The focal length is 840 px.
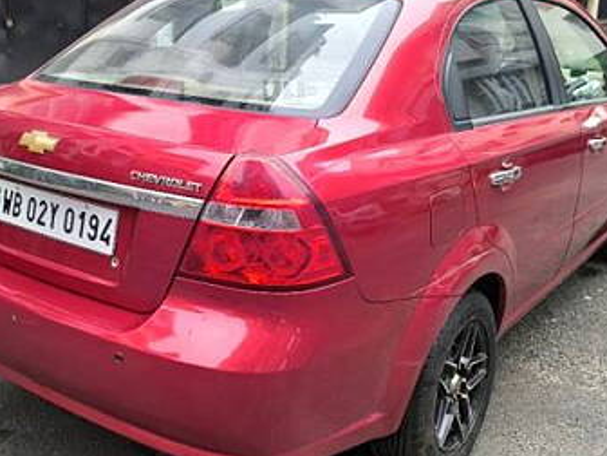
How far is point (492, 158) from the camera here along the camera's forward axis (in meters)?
2.92

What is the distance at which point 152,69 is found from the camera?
287 cm

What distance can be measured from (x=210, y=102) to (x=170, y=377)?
87cm

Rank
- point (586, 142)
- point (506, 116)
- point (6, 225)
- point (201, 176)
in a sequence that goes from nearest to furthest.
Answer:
point (201, 176), point (6, 225), point (506, 116), point (586, 142)

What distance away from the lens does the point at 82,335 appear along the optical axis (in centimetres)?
234

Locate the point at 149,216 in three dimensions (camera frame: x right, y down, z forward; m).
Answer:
(-0.42, -0.03, 2.25)

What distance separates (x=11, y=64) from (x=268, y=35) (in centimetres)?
811

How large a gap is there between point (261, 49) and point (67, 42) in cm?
856

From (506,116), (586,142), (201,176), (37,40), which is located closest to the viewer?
(201,176)

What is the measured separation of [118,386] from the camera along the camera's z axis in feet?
7.51

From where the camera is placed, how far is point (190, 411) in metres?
2.20

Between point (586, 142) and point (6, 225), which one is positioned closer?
point (6, 225)

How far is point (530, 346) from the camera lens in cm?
411

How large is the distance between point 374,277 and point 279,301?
1.09ft

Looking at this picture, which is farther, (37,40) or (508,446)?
(37,40)

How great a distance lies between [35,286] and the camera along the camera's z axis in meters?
2.53

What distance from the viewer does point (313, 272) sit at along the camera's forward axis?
7.24 ft

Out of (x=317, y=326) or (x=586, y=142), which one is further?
(x=586, y=142)

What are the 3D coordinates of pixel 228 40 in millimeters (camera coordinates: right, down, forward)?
(-265, -661, 2922)

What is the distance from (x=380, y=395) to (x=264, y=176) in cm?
79

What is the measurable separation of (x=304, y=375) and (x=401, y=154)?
73cm

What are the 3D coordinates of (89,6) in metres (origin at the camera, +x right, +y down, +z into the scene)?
(-2.84, -2.94, 10.77)

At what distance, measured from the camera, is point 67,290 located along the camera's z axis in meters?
2.47
